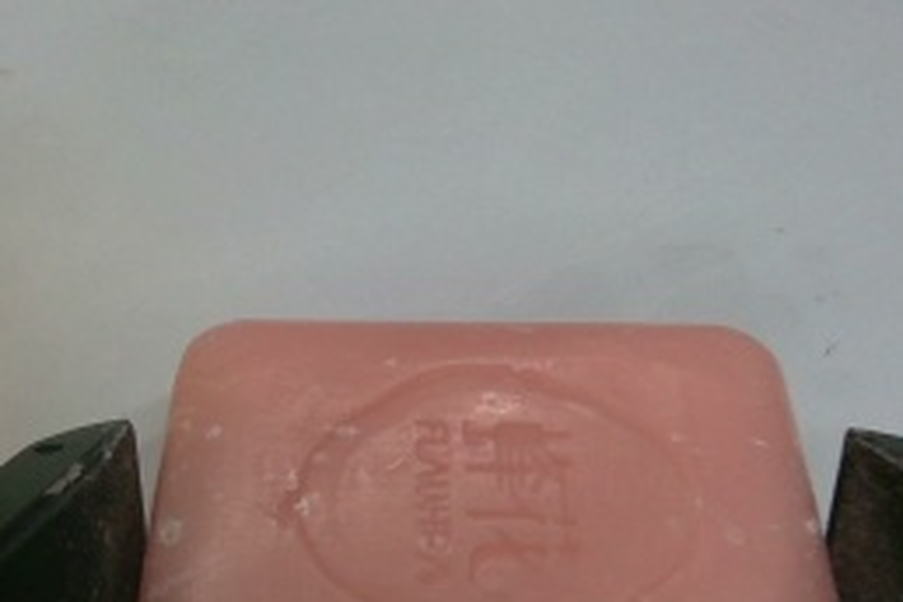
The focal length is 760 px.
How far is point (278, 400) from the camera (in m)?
0.083
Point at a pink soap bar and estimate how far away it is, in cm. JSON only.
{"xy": [484, 575], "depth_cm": 7.4}
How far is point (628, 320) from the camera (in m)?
0.132
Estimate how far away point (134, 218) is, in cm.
13.8
